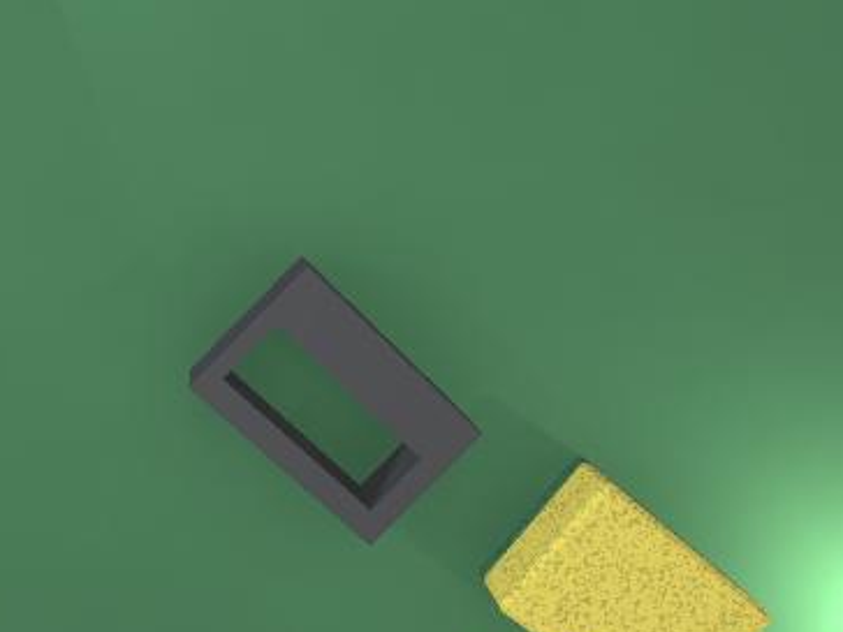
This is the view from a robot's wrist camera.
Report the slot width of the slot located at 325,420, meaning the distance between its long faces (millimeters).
24
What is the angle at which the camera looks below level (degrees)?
74
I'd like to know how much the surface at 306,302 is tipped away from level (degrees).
0
